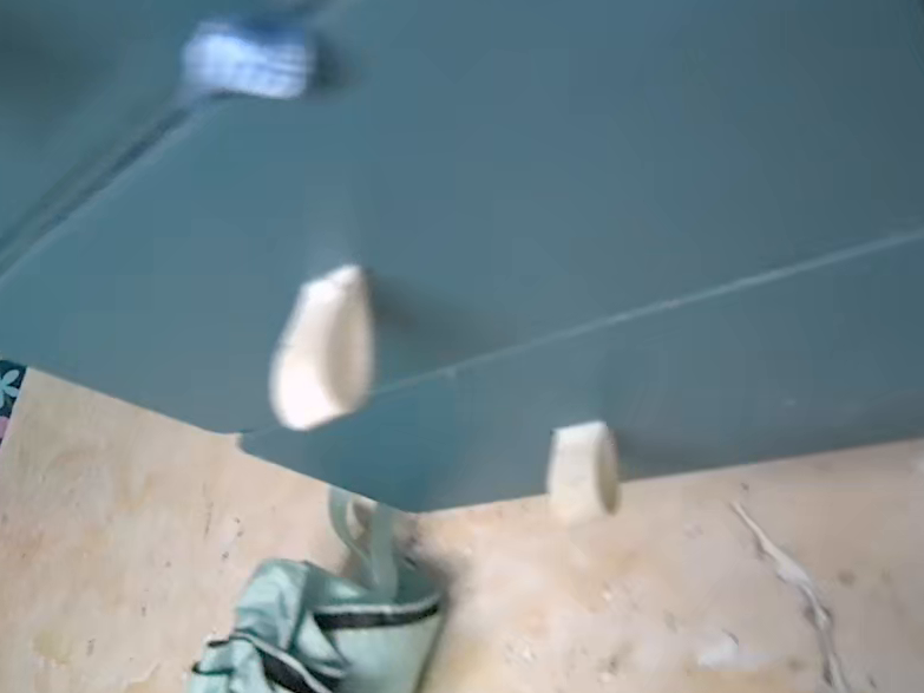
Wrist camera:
What's the biggest dimension of the white handle?
=> 24 mm
Quick one: depth of the white handle?
A: 64 mm
B: 120 mm
=> B: 120 mm
Can you estimate how wide the white handle actually is?
=> 15 mm
What depth does the camera see the umbrella at?
A: 212 mm
B: 69 mm
C: 100 mm
D: 146 mm
=> A: 212 mm
Give the 3D distance separating the white handle at [325, 345] and the umbrella at [327, 690].
A: 199 mm
B: 126 mm
=> B: 126 mm
